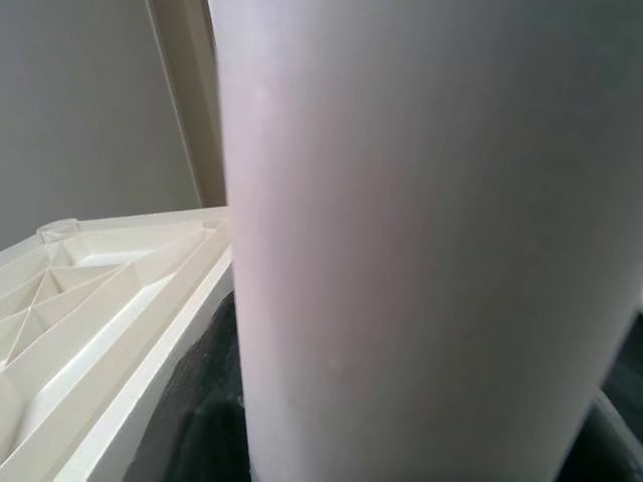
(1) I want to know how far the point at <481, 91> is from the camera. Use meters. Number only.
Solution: 0.041
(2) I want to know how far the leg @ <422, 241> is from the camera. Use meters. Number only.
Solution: 0.047
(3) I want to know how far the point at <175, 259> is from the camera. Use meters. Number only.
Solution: 0.510
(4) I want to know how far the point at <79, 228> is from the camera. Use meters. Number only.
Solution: 0.629
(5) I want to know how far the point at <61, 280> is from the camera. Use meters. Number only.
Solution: 0.481
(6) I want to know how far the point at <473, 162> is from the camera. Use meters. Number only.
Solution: 0.043
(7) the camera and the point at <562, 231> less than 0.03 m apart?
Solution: no
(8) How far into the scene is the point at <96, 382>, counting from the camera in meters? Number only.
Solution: 0.289
